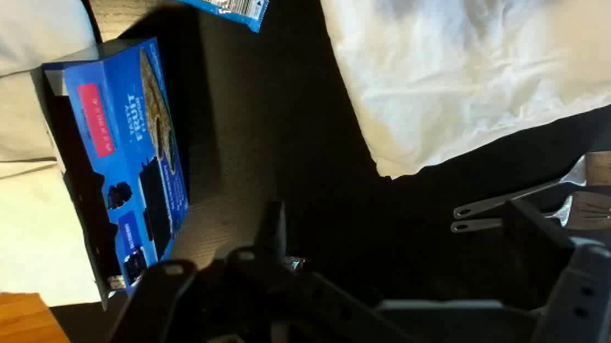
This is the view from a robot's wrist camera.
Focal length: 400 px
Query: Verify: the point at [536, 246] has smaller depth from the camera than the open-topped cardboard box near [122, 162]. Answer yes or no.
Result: Yes
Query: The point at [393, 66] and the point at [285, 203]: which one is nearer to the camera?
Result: When the point at [393, 66] and the point at [285, 203] are compared by distance to the camera, the closer is the point at [393, 66].
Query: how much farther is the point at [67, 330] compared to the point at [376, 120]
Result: The point at [67, 330] is more remote from the camera than the point at [376, 120] by 9.3 centimetres.
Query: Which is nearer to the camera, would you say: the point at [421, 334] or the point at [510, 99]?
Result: Looking at the point at [421, 334] and the point at [510, 99], the camera sits closer to the point at [421, 334].
